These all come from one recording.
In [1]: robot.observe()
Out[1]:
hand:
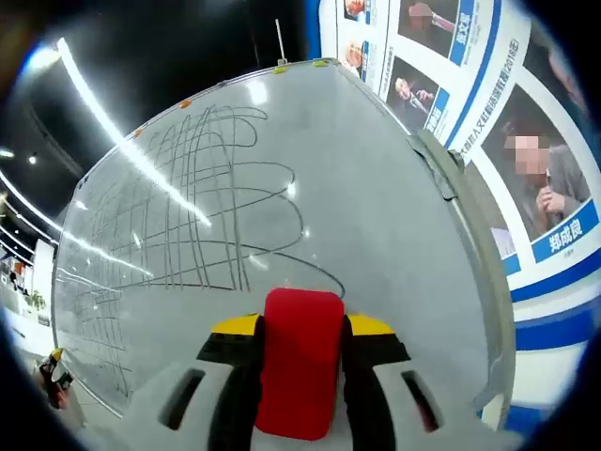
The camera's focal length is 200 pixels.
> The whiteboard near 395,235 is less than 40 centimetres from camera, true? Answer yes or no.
Yes.
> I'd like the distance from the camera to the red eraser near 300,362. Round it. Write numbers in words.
Nine centimetres.
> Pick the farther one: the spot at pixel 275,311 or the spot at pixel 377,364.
The spot at pixel 275,311.
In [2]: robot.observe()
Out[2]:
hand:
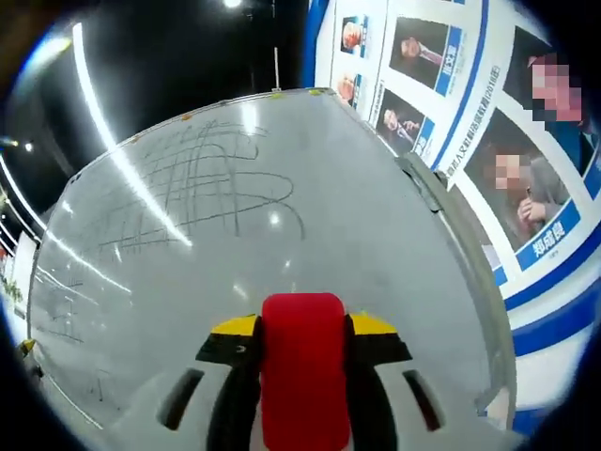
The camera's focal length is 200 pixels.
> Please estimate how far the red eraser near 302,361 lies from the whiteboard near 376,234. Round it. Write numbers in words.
Twelve centimetres.
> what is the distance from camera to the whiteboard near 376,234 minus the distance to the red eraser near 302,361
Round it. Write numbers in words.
Eight centimetres.
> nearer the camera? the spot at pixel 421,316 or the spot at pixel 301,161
The spot at pixel 421,316.
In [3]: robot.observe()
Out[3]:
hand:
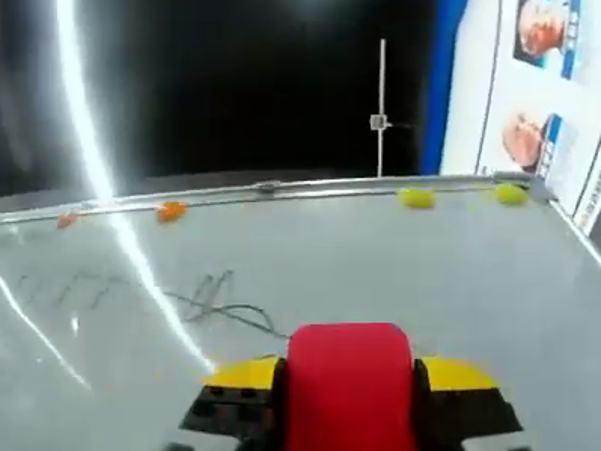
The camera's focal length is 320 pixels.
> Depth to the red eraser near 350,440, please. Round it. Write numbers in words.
Eight centimetres.
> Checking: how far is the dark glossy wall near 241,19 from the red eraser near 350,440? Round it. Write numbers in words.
One hundred seventy-five centimetres.
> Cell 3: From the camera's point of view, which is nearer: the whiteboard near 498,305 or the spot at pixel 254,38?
The whiteboard near 498,305.
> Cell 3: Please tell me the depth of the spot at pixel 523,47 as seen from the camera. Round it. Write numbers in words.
Forty-six centimetres.
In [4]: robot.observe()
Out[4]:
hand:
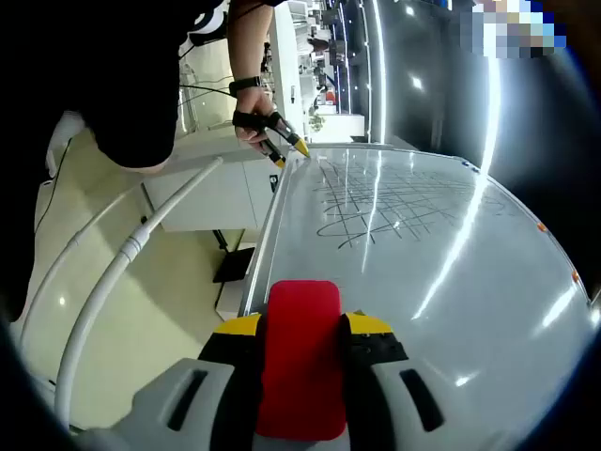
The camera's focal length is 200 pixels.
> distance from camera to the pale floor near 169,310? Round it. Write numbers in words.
Eighty-two centimetres.
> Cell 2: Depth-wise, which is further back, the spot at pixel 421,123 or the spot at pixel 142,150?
The spot at pixel 421,123.
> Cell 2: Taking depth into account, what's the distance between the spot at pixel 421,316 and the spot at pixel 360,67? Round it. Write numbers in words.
Seventy-six centimetres.
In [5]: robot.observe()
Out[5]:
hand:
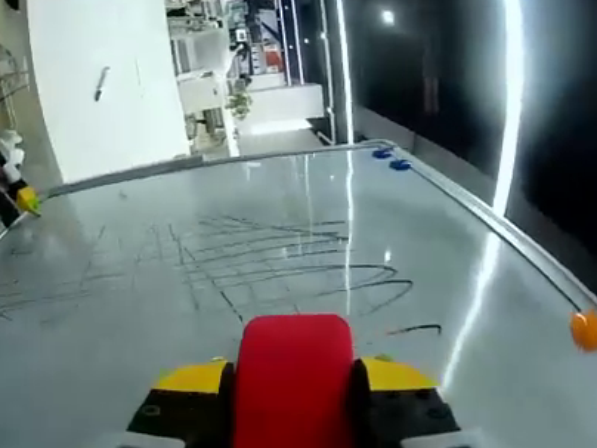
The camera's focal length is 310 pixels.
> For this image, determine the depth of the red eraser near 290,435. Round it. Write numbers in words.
Eight centimetres.
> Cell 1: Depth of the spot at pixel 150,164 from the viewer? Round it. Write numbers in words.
Twenty-four centimetres.
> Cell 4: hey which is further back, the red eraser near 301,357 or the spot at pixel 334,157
The spot at pixel 334,157.
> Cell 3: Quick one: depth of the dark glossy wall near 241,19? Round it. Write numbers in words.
One hundred thirty-seven centimetres.
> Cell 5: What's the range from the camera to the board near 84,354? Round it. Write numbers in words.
Fourteen centimetres.
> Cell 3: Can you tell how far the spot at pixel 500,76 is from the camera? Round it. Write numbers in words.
Fifty-nine centimetres.
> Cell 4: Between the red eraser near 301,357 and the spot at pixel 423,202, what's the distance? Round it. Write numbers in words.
Twenty-seven centimetres.
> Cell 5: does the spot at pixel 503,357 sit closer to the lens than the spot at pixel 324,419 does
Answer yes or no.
No.
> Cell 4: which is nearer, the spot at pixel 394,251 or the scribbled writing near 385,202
The spot at pixel 394,251.
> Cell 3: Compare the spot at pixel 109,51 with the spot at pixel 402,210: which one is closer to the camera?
The spot at pixel 402,210.
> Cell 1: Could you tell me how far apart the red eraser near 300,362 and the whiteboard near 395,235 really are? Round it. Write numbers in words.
Eleven centimetres.
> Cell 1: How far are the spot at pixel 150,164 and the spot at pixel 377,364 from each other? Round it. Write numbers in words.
Thirty-six centimetres.
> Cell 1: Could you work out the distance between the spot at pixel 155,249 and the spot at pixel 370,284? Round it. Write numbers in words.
Twenty-one centimetres.
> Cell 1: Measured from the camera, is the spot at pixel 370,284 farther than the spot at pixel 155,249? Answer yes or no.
No.
